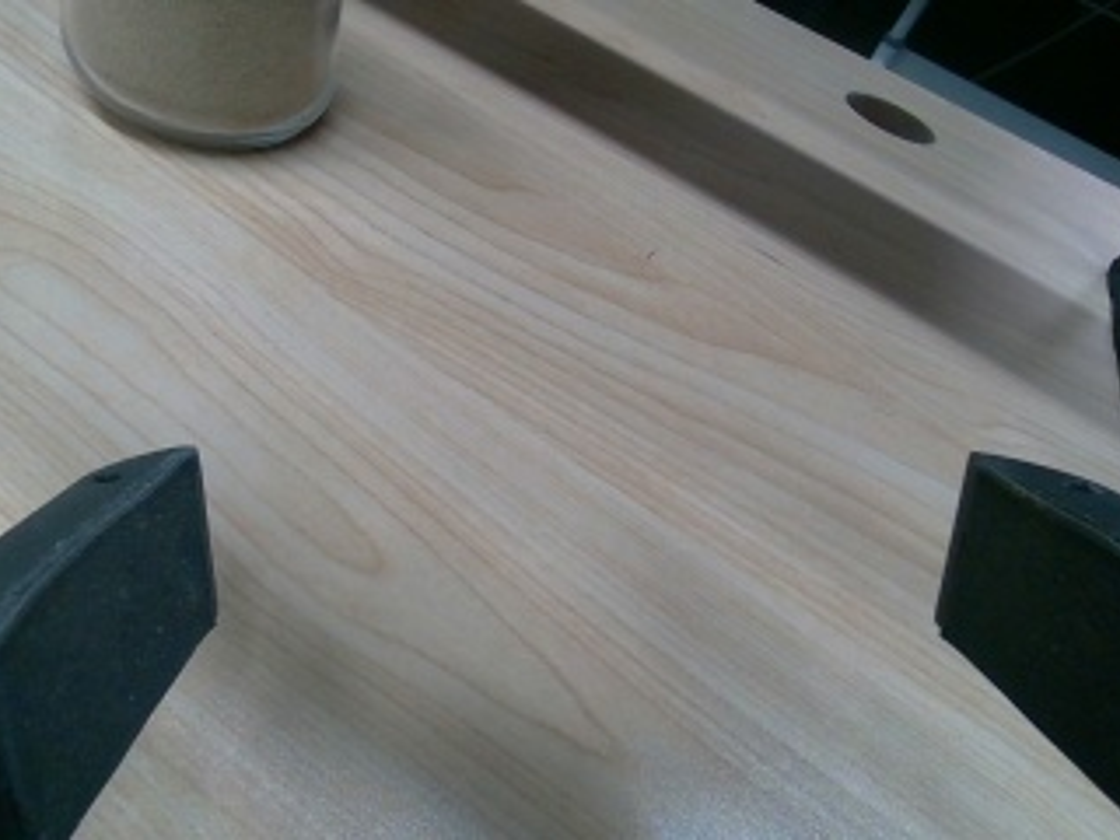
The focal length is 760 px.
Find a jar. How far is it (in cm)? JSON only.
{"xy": [201, 64], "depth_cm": 11.2}
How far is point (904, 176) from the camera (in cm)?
20.3
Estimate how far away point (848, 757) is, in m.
0.081
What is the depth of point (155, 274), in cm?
10.0
